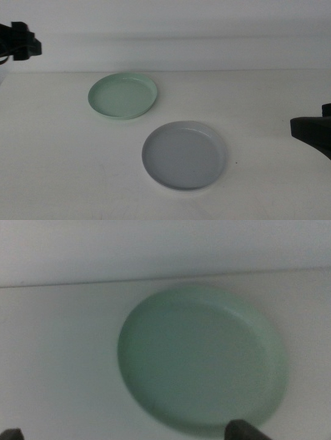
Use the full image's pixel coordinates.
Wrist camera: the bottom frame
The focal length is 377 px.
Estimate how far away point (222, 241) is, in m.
0.448
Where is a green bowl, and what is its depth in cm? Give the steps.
Location: (203, 356)
Endpoints: (127, 316), (277, 406)
Apparent span = √((277 - 127)² + (406 - 316)²) = 175 px
Actual span ≈ 19.4 cm
Depth = focal length · actual span / apparent span = 377 · 19.4 / 175 = 41.8 cm
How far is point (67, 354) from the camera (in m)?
0.435
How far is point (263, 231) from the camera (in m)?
0.441
